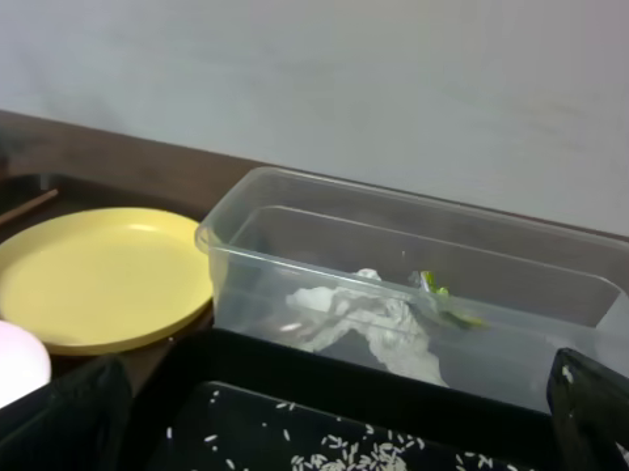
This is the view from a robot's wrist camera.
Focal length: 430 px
Need to know the nearer one: pixel 606,144 or pixel 21,415.
Answer: Pixel 21,415, I think.
How far away does pixel 260,445 sit from the point where this was shot in cm?
Answer: Around 25.3 centimeters.
Looking at this photo, what's the depth of pixel 205,304 in cm?
Answer: That's 33.3 centimeters.
Camera distance of pixel 531,83 in cm?
Answer: Maybe 50.1 centimeters.
I'd like to know how much farther pixel 93,134 is than pixel 233,241 from where the camera is. Use cm.
Answer: Around 35.5 centimeters, I think.
